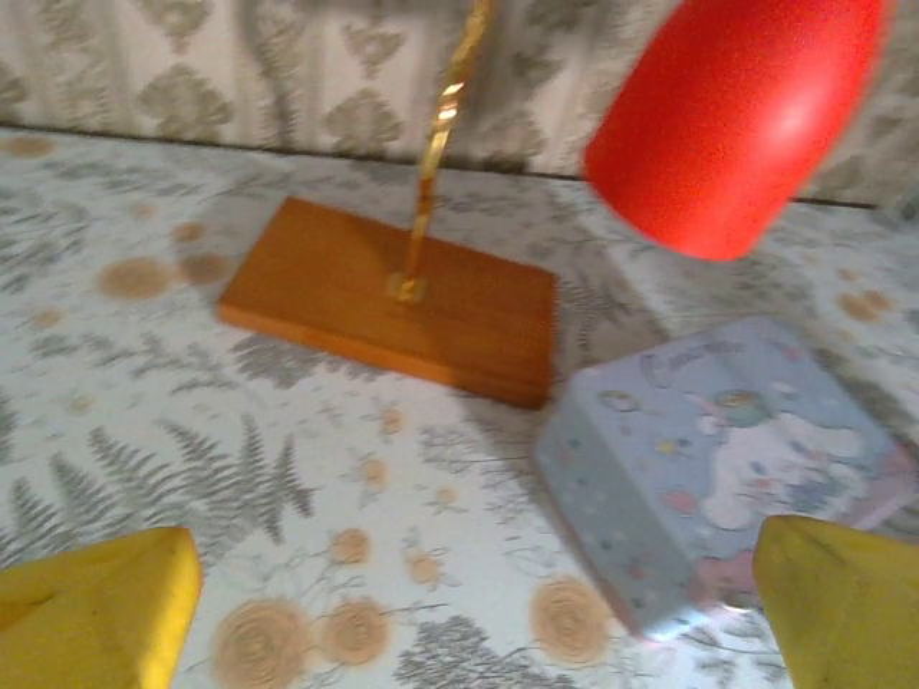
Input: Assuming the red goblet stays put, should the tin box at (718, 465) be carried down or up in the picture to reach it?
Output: Up
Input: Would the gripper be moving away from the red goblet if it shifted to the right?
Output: No
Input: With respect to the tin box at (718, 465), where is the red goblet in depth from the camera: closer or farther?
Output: Closer
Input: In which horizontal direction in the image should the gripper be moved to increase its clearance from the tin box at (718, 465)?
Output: Left
